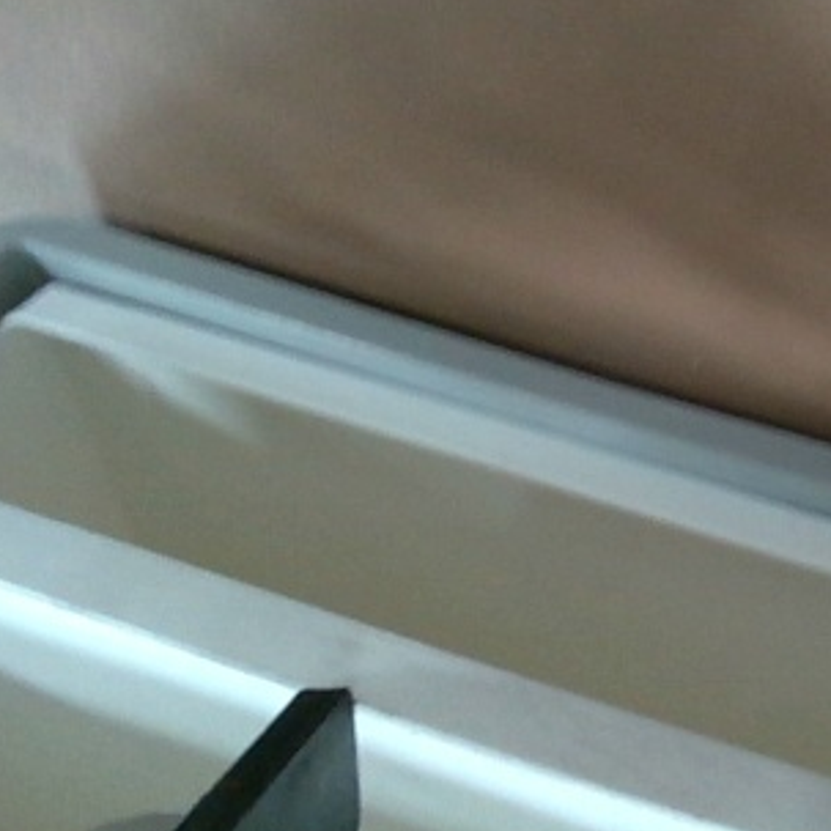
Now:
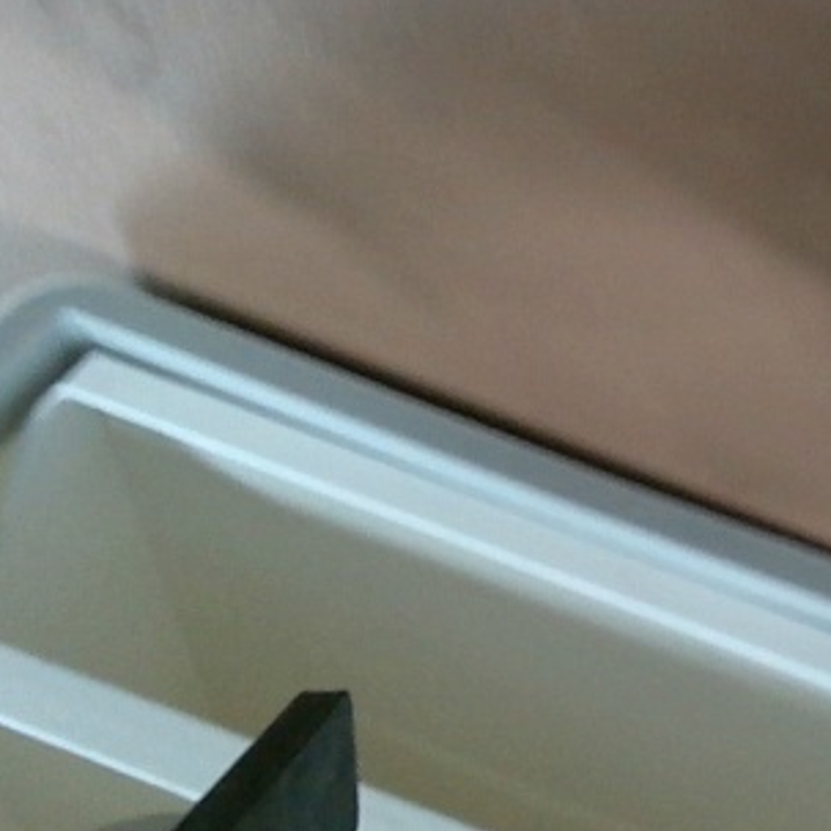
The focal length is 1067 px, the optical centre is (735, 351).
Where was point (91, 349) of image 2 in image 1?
[49, 281]
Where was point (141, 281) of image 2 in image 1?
[105, 216]
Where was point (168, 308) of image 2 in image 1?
[129, 239]
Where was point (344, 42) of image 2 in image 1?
out of view
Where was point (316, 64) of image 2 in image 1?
out of view
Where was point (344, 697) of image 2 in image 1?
on the gripper
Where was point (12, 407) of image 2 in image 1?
out of view
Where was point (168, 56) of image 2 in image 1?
out of view
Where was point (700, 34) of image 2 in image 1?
out of view
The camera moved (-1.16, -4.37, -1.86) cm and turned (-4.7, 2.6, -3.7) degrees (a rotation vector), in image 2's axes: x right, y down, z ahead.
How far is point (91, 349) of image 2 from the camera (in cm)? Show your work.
Same point in image 1: (49, 281)
Lens distortion: small
Without the rotation = (49, 281) rotated by (4.7, -2.6, 3.7) degrees = (-20, 141)
Shift in y = 141 - 349 = -208 px
Pixels from centre = 141 - 351 = -210 px
Depth = (focal length × move down - pixels from centre × move ahead) / shift = (1067 × (-4.37) - (-210) × (-1.86)) / (-208) = (-4662.79 - 390.6) / (-208) = -5053.39 / (-208) = 24.3 cm
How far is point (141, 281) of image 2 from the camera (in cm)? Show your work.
Same point in image 1: (105, 216)
Lens distortion: small
Without the rotation = (105, 216) rotated by (4.7, -2.6, 3.7) degrees = (41, 77)
Shift in y = 77 - 281 = -204 px
Pixels from centre = 77 - 351 = -274 px
Depth = (focal length × move down - pixels from centre × move ahead) / shift = (1067 × (-4.37) - (-274) × (-1.86)) / (-204) = (-4662.79 - 509.64) / (-204) = -5172.43 / (-204) = 25.4 cm
